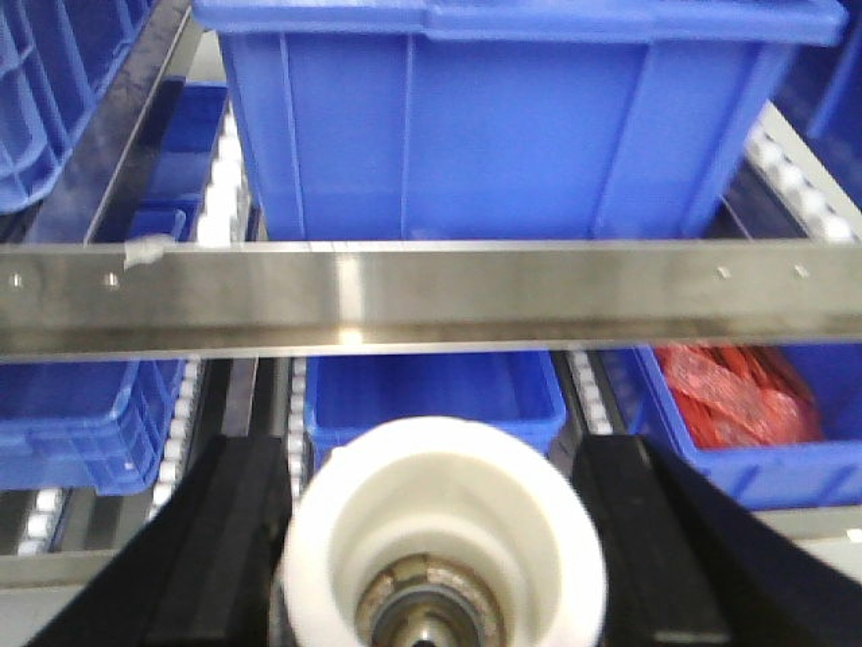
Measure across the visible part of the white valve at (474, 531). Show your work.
Physical size: about 4.3 cm
Endpoints: (288, 531), (595, 531)
Apparent size = 595 - 288 = 307 px
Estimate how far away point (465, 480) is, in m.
0.108
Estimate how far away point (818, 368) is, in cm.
94.6
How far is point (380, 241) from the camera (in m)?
0.441
